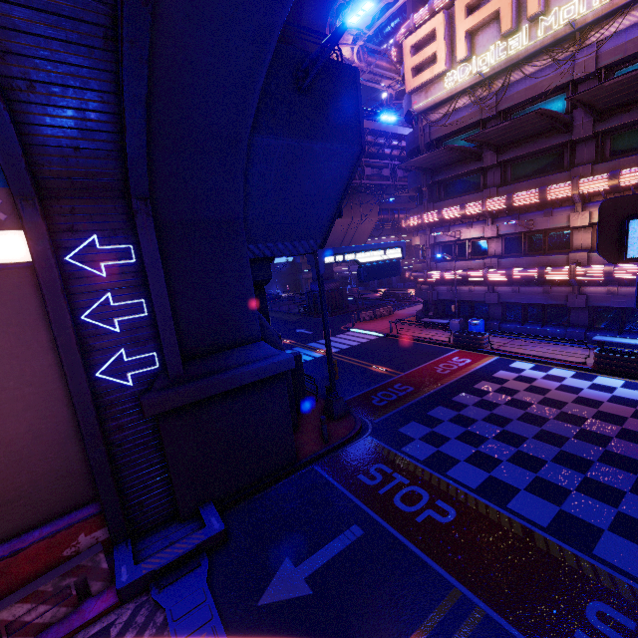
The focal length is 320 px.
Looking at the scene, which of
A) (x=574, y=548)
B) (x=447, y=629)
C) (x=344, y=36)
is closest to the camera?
(x=447, y=629)

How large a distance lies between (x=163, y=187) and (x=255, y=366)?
213 inches

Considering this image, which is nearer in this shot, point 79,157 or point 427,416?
point 79,157

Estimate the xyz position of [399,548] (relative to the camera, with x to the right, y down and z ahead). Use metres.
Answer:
(1.95, 5.58, 7.75)

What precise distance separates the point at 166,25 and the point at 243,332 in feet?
23.6

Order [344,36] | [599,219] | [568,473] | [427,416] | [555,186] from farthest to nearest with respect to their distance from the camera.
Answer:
[344,36], [555,186], [427,416], [568,473], [599,219]

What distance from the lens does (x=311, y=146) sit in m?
10.6

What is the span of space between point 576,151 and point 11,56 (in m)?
24.0

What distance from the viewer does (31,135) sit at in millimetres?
6094

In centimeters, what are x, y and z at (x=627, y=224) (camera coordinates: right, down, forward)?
(413, -126, 427)

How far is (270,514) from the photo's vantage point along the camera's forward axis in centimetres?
927

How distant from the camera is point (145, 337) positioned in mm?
8469

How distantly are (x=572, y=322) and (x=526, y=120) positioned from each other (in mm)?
12127

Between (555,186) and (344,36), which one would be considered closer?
(555,186)

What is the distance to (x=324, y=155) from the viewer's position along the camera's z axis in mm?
11156

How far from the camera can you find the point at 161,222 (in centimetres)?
851

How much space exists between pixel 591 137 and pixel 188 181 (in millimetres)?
21173

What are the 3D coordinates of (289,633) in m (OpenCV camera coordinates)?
(-0.58, 6.17, 6.26)

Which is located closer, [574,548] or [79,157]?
[79,157]

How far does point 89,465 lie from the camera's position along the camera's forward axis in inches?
334

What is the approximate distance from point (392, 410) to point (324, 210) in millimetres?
9240

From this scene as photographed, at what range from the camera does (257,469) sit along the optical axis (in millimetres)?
10320

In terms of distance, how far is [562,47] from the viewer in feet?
56.2
